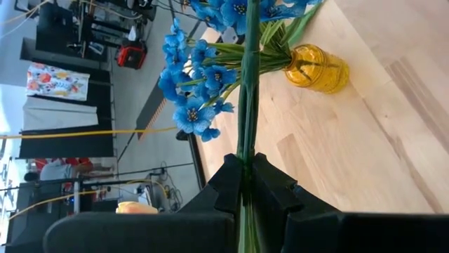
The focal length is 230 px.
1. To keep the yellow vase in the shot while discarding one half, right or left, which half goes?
Left
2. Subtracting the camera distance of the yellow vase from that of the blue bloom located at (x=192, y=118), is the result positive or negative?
Negative
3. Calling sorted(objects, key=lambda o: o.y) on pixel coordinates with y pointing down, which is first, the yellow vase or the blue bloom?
The yellow vase
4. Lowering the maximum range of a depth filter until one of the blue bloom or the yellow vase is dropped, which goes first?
The yellow vase
